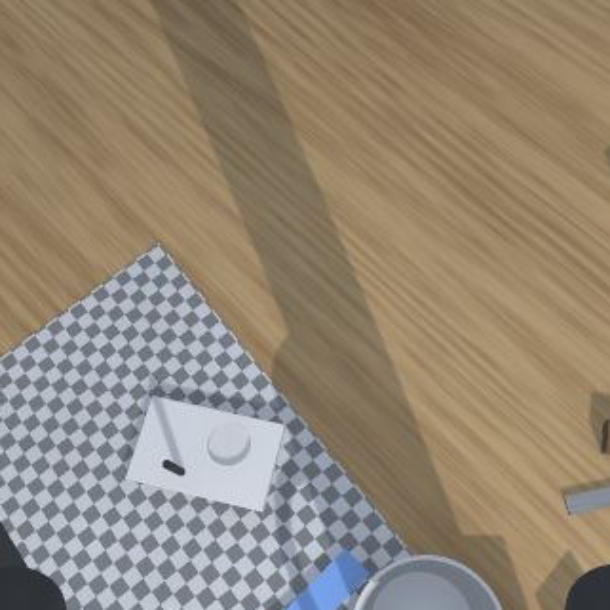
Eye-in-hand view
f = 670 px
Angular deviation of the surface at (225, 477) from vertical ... 90 deg
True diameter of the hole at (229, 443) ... 3.2cm
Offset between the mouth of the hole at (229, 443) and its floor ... 0.4cm
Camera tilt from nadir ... 24 deg
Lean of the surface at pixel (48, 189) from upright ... 90 deg
